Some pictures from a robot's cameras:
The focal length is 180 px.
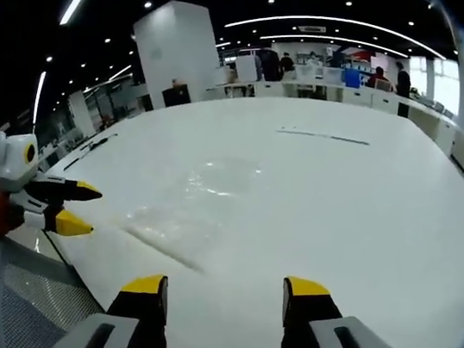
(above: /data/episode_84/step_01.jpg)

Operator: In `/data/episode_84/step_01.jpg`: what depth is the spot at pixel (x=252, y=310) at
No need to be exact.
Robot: 6 in
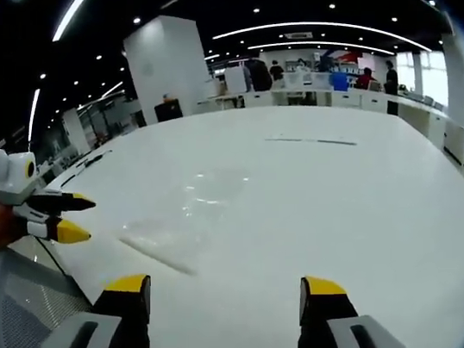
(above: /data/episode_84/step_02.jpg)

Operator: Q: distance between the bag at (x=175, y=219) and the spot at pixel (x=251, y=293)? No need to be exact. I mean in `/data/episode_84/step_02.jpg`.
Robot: 7 in
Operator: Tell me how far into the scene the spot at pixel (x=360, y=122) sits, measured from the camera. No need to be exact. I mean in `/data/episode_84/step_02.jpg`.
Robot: 24 in
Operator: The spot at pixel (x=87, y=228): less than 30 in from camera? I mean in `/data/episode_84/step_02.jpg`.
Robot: Yep
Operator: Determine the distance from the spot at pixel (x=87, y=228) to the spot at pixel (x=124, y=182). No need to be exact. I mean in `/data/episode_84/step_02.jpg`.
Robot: 8 in
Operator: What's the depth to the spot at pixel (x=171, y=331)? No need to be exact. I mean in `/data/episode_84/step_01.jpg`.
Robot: 5 in
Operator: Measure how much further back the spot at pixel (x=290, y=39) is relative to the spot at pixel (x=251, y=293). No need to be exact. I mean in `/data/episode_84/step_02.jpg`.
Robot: 160 in
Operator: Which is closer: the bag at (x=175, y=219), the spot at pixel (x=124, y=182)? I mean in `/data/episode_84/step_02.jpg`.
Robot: The bag at (x=175, y=219)
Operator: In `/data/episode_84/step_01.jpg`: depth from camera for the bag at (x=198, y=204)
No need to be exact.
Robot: 12 in
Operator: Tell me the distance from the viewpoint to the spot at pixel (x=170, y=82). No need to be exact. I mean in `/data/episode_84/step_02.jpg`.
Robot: 92 in
